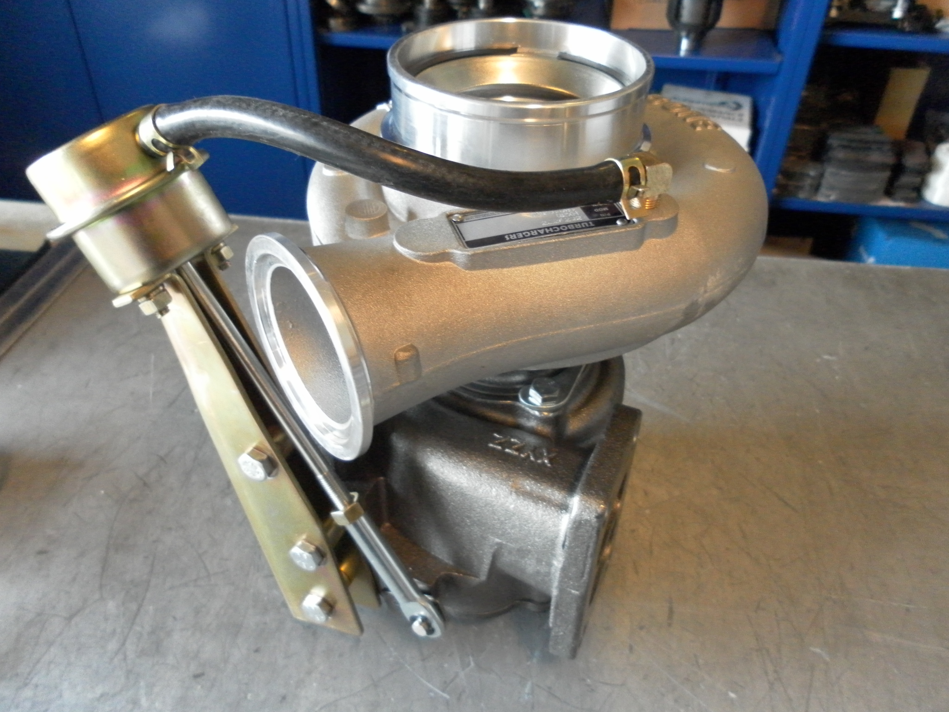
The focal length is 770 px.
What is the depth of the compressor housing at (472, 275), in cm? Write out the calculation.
Edge pixels: (264, 347), (751, 159)
Physical size ~ 22.0 cm
Apparent size = sqrt((751 - 264)**2 + (347 - 159)**2) = 522 px
Distance from the camera = focal length * physical size / apparent size = 770 * 22.0 / 522 = 32.5 cm
